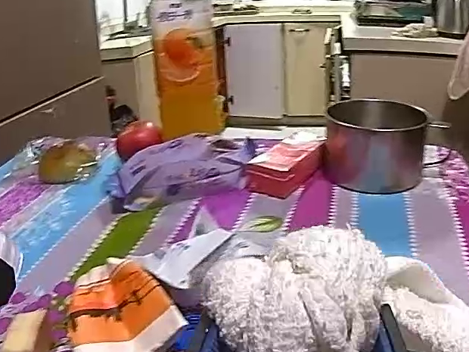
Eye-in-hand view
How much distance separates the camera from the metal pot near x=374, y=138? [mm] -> 551 mm
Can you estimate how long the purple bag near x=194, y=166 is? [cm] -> 19.0 cm
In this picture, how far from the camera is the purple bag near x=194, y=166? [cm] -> 55.5 cm
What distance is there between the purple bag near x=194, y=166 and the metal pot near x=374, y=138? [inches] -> 8.7 in
